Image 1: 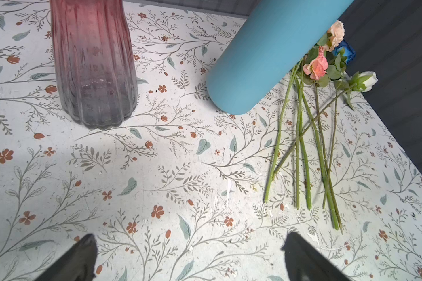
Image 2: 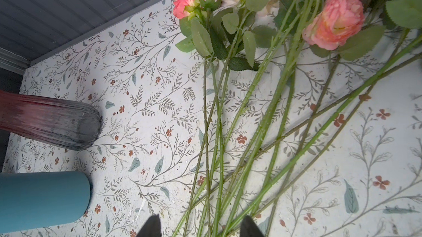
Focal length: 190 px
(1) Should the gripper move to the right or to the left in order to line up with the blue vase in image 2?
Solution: left
